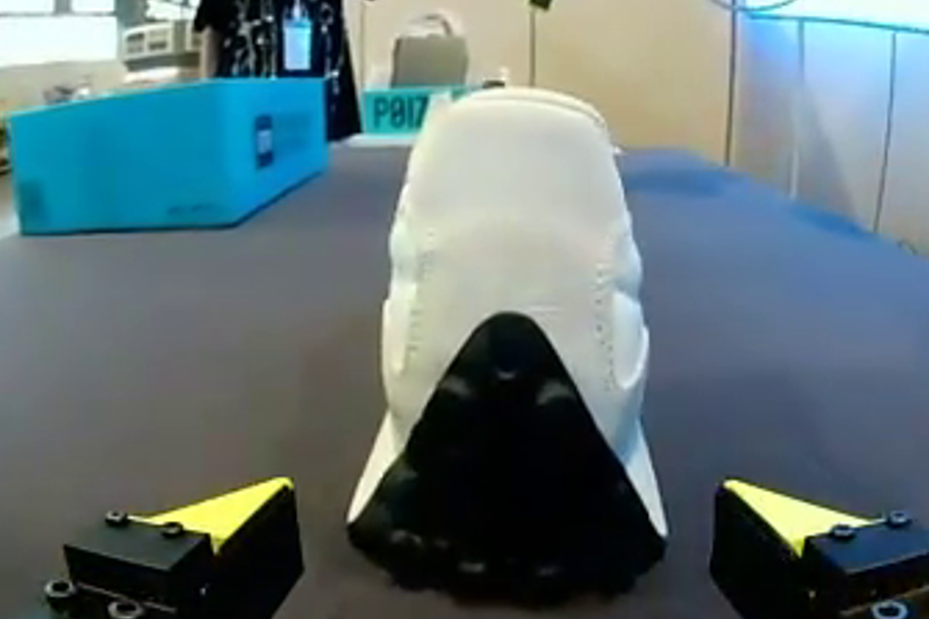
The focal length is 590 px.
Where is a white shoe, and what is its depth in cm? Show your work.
Location: (506, 478)
Edge pixels: (383, 323), (647, 362)
Size in the image = sqrt((647 - 383)^2 + (362 - 323)^2) = 267 px
Actual size ≈ 6.0 cm
Depth = focal length * actual size / size in the image = 590 * 6.0 / 267 = 13.3 cm
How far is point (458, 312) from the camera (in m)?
0.12
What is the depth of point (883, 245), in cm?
48.1
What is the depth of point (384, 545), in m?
0.14
